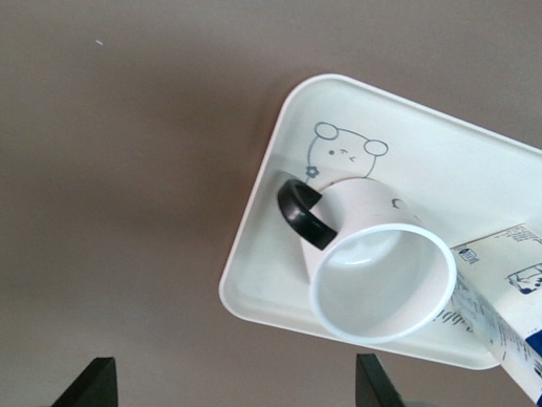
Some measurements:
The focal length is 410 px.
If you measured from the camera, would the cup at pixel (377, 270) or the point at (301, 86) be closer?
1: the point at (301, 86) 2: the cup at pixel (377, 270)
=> 1
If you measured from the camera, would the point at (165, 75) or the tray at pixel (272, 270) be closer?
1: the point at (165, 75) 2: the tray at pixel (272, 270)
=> 1
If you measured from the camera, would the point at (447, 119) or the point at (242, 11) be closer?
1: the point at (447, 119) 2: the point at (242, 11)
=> 2
